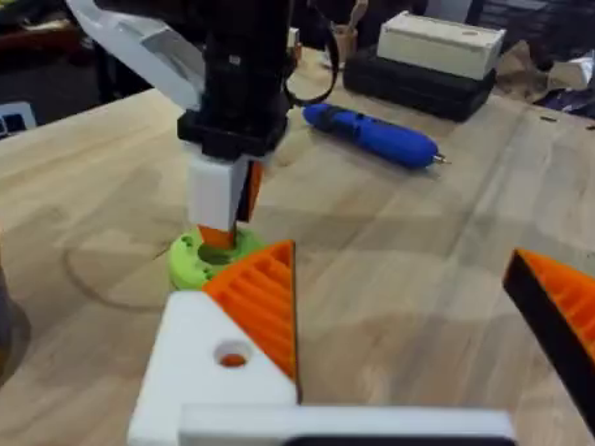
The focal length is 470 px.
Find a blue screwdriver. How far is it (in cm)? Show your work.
Location: (397, 143)
Edges: (303, 110), (444, 161)
Apparent size = √((444 - 303)² + (161 - 110)²) = 150 px
Actual size ≈ 21.4 cm
Distance = focal length · actual size / apparent size = 470 · 21.4 / 150 = 67.1 cm
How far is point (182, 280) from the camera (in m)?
0.39
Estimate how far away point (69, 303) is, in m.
0.38
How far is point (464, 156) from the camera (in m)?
0.67
